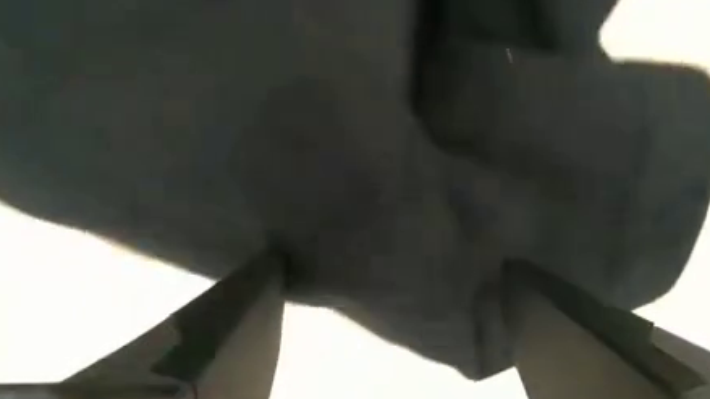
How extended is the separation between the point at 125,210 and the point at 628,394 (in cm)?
10.7

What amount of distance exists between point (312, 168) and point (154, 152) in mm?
36

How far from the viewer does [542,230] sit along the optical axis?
134mm

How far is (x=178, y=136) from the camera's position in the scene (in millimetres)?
116

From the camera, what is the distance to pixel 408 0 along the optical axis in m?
0.11

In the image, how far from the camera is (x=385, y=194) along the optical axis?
0.399 ft

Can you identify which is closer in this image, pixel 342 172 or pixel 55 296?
pixel 342 172

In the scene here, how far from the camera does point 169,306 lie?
0.15 meters

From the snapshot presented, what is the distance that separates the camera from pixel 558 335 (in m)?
0.08

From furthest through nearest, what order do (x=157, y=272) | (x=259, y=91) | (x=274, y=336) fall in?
1. (x=157, y=272)
2. (x=259, y=91)
3. (x=274, y=336)

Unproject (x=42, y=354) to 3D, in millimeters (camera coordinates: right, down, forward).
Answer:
(-90, 45, 150)

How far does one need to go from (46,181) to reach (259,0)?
65mm

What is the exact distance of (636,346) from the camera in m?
0.07

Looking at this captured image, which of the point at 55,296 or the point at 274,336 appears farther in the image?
the point at 55,296

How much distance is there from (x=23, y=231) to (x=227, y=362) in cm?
10.4

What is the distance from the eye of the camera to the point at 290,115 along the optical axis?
0.379 feet

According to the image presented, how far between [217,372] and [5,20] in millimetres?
90

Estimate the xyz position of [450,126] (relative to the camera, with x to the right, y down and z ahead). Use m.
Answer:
(0.023, -0.017, 0.125)

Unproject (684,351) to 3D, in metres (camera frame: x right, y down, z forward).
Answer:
(0.043, 0.020, 0.069)

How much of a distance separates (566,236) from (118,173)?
0.364 feet

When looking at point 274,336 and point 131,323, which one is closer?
point 274,336

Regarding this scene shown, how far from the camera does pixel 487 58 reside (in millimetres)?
122

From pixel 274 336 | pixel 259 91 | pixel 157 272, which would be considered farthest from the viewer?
pixel 157 272
